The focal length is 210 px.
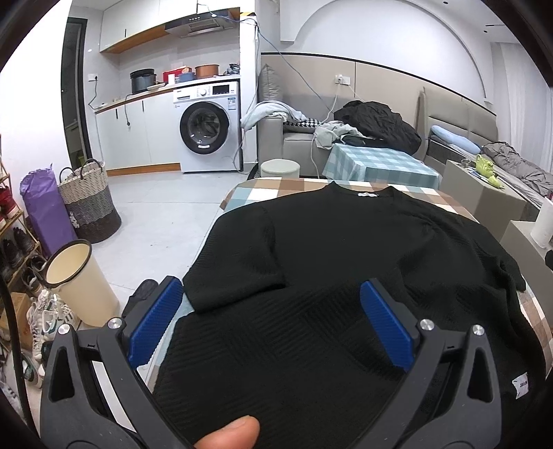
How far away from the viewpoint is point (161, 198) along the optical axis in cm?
175.1

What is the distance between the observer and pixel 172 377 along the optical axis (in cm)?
19.2

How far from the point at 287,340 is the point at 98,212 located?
61.66 inches

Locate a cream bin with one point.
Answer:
[76, 276]

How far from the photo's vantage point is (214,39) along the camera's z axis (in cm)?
195.9

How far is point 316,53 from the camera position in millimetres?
2036

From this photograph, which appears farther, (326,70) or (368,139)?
(326,70)

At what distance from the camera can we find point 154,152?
2.28m

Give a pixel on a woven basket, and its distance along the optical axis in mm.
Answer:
(88, 204), 1094 mm

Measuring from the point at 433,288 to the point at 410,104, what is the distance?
291.2 cm

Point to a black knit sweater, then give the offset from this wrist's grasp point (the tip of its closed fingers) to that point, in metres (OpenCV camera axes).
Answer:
[345,262], offset (0.141, 0.047, 0.249)

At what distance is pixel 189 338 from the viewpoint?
242mm

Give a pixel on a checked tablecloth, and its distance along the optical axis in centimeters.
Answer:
[262,193], 63.0 centimeters

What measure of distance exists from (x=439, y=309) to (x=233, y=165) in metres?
2.14

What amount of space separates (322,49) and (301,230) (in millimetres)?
2692

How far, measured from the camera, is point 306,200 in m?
0.59

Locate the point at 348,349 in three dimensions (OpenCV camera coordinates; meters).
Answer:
(0.105, 0.176, 0.236)

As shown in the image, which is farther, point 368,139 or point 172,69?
point 172,69

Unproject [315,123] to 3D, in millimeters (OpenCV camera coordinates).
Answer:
(412, -879, 1805)

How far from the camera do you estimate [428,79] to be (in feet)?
6.01
